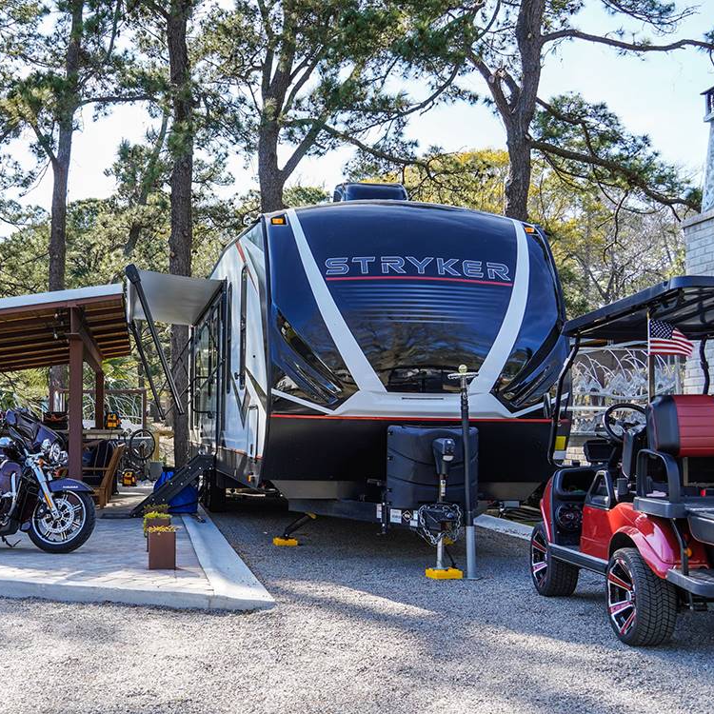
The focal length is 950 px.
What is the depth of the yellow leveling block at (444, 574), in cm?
728.9
